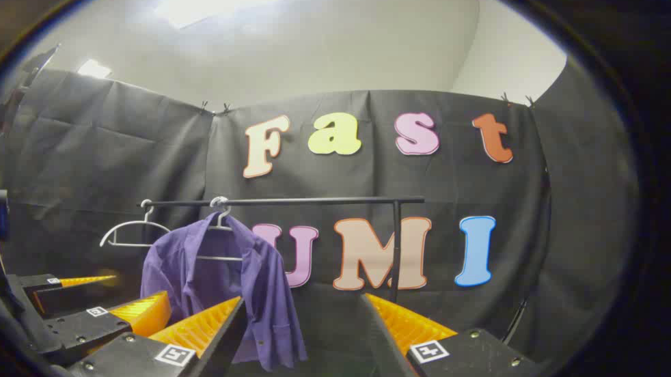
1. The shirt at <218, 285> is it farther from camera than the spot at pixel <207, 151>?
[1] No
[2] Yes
1
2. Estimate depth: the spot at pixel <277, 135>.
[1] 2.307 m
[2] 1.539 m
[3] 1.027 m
3
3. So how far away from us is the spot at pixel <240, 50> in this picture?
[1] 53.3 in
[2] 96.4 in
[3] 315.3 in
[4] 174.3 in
1
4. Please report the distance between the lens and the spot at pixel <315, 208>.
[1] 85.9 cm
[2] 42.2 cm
1
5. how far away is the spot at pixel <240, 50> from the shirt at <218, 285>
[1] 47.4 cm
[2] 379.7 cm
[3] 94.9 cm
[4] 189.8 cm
4
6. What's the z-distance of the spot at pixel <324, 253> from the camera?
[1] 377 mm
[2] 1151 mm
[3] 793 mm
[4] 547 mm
3
